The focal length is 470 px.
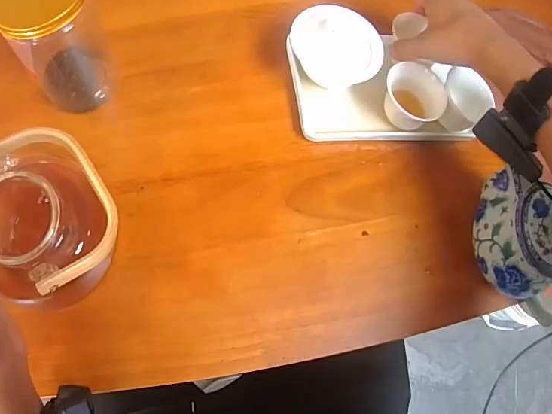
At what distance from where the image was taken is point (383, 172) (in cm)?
46.3

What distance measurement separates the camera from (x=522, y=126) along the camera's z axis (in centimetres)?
33.0

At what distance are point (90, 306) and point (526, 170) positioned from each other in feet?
1.341

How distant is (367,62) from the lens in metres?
0.435

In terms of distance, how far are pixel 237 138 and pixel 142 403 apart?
14.53 inches

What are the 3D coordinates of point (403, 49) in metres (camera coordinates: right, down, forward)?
(0.130, -0.149, 0.418)

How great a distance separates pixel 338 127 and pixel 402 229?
11.7 cm

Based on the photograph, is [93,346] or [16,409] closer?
[16,409]

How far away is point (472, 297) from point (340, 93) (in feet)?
0.808

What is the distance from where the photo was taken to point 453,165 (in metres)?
0.474

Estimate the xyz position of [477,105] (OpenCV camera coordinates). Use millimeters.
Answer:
(224, -109, 462)

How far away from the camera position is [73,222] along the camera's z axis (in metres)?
0.369

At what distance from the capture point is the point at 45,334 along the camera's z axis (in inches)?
14.81

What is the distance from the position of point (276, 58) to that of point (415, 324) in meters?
0.306

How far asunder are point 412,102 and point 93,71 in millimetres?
331

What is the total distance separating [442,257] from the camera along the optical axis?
1.474 feet

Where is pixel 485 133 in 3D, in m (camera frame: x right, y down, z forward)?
(0.188, -0.065, 0.376)

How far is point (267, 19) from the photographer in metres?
0.498

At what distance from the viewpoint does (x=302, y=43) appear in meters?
0.425
